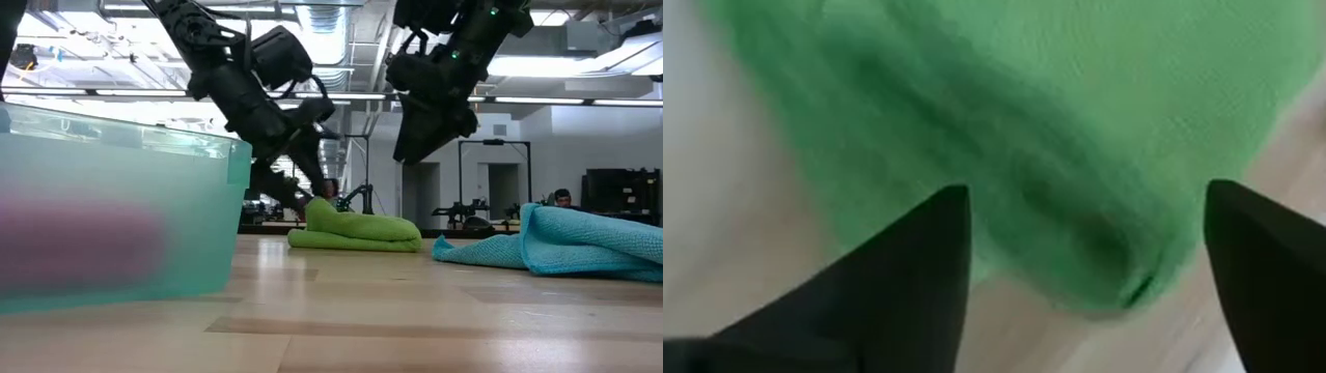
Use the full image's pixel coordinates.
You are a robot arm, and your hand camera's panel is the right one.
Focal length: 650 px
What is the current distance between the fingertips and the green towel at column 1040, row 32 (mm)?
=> around 58 mm
